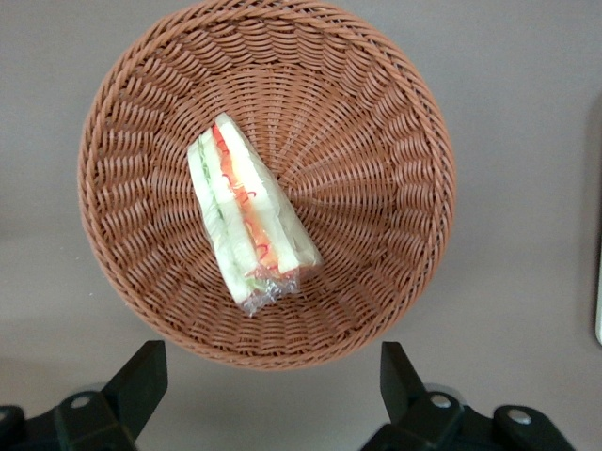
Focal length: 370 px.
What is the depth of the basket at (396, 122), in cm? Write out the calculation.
Physical size ~ 28.8 cm
Opposite edges: (79, 185), (454, 185)
Size in the image = 454 - 79 = 375 px
Depth = focal length * physical size / size in the image = 370 * 28.8 / 375 = 28.4 cm
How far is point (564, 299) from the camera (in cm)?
35.2
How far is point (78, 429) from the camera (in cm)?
9.2
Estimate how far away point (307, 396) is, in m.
0.386
